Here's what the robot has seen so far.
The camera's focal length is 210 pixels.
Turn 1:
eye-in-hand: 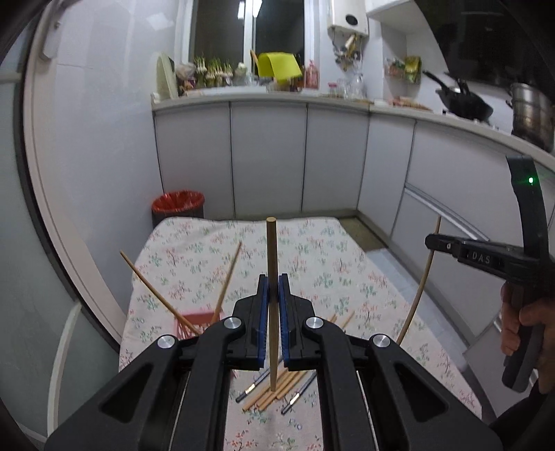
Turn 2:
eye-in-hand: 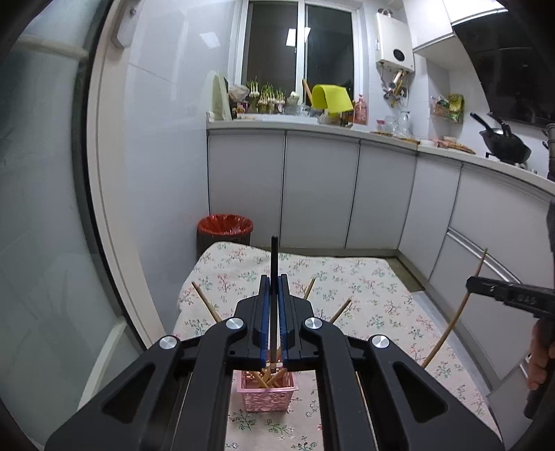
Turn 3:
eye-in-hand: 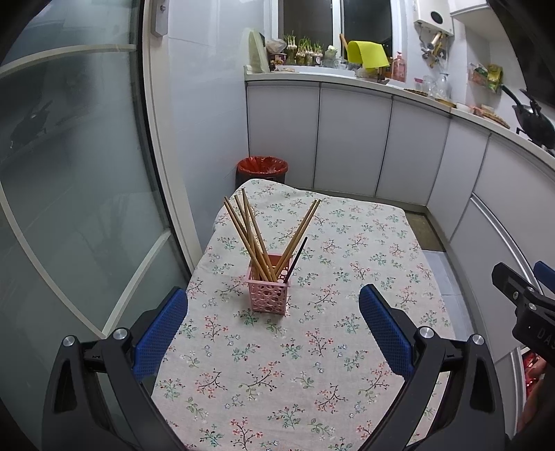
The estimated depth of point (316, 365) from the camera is 12.2in.
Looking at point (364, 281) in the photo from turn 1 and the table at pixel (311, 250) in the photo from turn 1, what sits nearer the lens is point (364, 281) in the photo from turn 1.
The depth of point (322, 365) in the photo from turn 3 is 12.2in.
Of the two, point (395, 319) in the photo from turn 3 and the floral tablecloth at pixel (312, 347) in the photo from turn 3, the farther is the floral tablecloth at pixel (312, 347) in the photo from turn 3.
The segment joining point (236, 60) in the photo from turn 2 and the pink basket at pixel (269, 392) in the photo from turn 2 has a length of 77.2in.
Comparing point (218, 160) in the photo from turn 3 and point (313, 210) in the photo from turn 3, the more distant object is point (218, 160) in the photo from turn 3.
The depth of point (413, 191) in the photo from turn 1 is 32.9in.
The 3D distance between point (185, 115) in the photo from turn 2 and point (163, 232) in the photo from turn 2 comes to 18.0in.
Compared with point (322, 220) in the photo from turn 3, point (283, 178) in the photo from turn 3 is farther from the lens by 16.8in.
